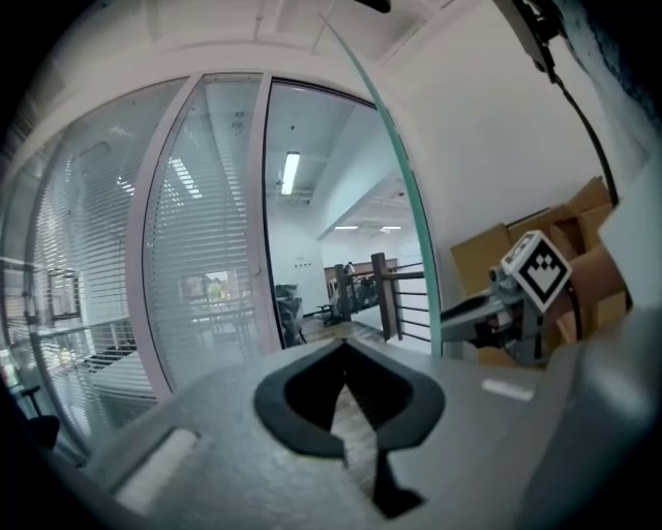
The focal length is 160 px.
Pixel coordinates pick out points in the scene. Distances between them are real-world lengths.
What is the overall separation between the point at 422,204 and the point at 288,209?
147.58 inches

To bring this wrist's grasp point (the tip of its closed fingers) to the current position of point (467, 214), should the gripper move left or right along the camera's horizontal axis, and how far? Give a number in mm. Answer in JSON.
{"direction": "right", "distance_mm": 567}

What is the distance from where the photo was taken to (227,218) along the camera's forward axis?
1.341 ft

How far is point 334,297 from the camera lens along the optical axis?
3.165 m

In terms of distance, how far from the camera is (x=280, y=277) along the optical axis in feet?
11.936

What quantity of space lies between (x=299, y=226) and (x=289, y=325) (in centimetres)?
303.0

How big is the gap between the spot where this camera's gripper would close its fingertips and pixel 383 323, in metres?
1.968

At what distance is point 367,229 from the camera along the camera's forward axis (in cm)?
407.7

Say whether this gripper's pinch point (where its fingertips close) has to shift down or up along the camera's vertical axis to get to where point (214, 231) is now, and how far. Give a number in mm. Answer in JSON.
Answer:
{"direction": "up", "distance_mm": 146}

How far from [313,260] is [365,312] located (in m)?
1.804

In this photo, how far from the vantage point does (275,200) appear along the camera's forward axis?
11.829 ft

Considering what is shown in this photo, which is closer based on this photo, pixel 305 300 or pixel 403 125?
pixel 403 125

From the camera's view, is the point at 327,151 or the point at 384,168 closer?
the point at 384,168

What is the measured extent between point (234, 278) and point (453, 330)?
511 mm

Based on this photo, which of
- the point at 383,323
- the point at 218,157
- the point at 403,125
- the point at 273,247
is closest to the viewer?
the point at 218,157

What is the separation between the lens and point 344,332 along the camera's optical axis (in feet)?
8.109

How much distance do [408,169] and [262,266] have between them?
0.937m

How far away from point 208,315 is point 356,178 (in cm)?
221.7

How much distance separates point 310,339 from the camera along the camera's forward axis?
2.399 meters

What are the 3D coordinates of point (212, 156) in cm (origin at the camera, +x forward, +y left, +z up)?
(39.3, 43.5, 36.9)

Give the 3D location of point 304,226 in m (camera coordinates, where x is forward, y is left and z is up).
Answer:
(3.987, 0.860, 0.956)

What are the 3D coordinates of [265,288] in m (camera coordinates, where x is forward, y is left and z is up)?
(0.432, 0.213, -0.077)

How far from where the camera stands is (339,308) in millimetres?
2974

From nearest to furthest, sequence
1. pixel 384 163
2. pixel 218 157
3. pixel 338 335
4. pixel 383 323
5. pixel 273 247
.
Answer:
pixel 218 157 → pixel 384 163 → pixel 383 323 → pixel 338 335 → pixel 273 247

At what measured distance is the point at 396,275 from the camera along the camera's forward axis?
1647 mm

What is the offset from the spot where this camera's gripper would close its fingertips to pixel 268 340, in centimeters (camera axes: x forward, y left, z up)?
(30.6, 21.4, -18.0)

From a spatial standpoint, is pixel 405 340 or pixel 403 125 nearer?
pixel 403 125
